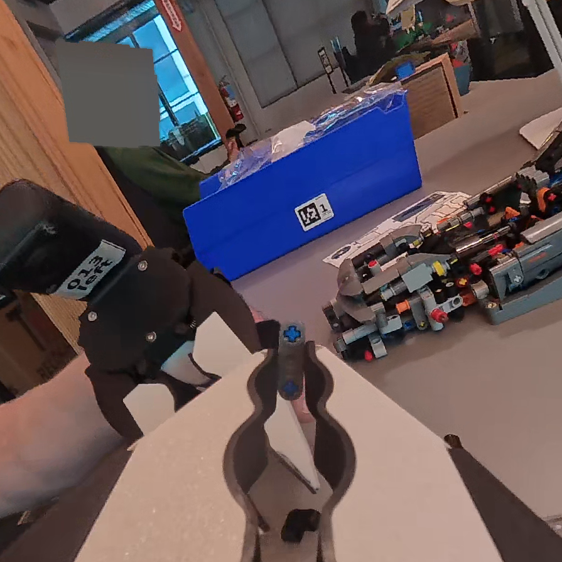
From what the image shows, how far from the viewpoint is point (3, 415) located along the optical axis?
406 mm

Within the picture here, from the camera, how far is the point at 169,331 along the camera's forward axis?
26.7 centimetres

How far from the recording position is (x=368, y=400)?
10.5 centimetres

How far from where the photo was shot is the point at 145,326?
0.271 meters

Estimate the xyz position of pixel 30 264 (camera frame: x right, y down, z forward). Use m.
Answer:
(-0.107, -0.003, 0.225)

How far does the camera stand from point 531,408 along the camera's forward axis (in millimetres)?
233

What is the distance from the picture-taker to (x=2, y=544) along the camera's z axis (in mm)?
574

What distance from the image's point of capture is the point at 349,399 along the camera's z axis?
0.345 ft

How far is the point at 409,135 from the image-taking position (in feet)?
2.045

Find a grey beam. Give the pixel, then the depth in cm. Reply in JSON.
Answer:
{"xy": [291, 364], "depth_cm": 14.2}
